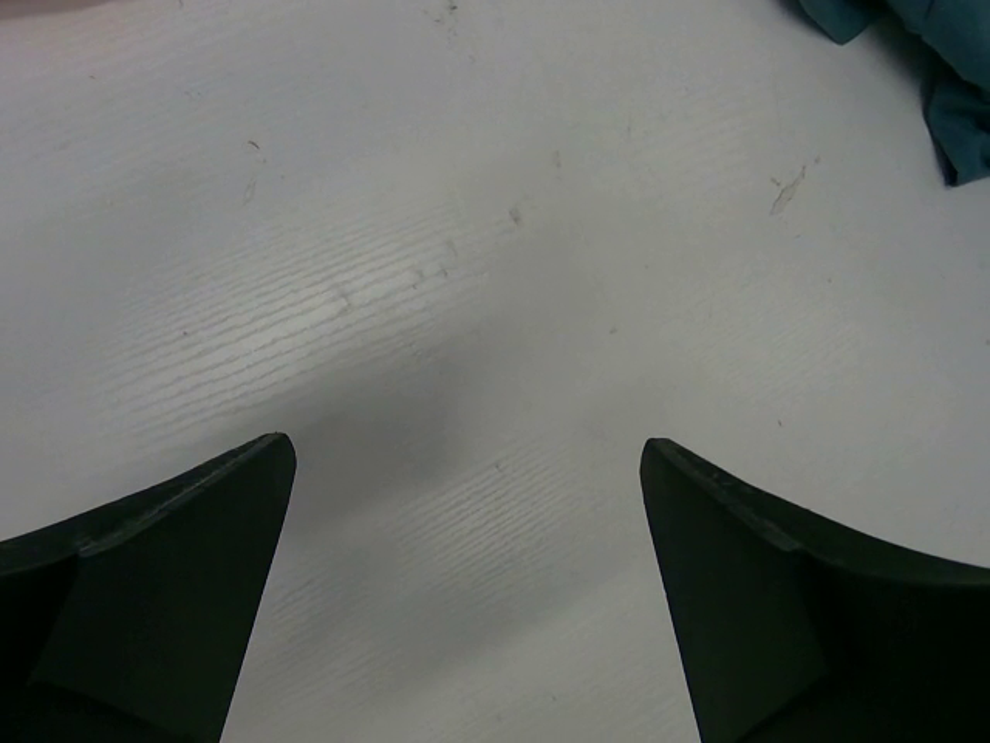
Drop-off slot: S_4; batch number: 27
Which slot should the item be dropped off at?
S_4
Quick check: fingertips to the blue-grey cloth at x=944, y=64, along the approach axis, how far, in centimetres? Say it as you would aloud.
twenty-two centimetres
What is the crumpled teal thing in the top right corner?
A piece of cloth
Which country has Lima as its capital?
Peru
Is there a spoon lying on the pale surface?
No, there isn't.
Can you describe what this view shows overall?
A pale, scuffed surface with faint grain lines fills most of the view. Two dark gripper fingers reach in from the lower corners with nothing held between them. A piece of teal fabric is partly visible at the top right, and a bit of something pinkish shows at the top left edge.
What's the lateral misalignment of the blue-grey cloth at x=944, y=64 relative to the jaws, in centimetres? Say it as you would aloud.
right: twenty-three centimetres
